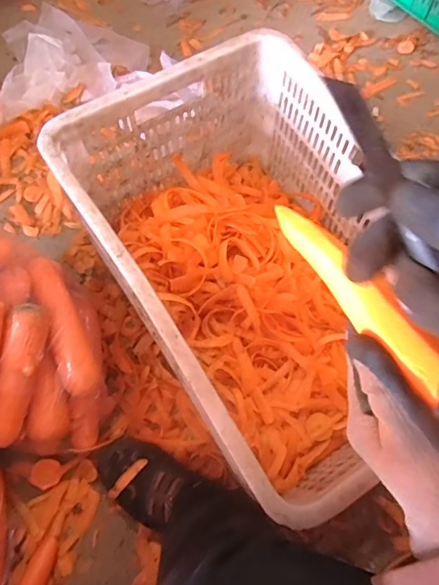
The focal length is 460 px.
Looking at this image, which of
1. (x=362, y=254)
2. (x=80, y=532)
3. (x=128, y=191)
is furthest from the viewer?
(x=128, y=191)

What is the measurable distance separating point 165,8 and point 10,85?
1.279ft

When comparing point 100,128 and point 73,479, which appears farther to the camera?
point 73,479

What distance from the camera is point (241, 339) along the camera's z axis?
0.680 meters

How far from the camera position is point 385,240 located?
0.243 metres

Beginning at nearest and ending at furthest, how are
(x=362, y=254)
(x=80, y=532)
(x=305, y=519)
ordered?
(x=362, y=254) → (x=305, y=519) → (x=80, y=532)

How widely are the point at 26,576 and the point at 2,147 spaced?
684mm

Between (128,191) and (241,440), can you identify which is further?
(128,191)

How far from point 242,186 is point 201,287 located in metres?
0.221

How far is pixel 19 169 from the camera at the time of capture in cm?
84.8

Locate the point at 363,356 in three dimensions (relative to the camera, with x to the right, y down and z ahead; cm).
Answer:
(9.1, 4.0, 29.1)

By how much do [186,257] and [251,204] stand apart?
0.174 m

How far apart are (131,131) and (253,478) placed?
0.462m

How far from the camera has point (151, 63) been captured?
37.35 inches

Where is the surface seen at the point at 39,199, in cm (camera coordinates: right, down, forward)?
(-31.7, -16.5, 82.3)

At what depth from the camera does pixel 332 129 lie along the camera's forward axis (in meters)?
0.602

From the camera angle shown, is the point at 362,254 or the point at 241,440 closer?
the point at 362,254

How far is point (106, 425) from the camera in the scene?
695mm

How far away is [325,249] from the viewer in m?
0.334

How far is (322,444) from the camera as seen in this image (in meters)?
0.633

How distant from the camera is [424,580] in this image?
24.7 centimetres

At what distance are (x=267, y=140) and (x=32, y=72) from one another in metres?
0.457

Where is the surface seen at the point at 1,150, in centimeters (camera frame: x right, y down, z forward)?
(-39.6, -25.9, 85.0)
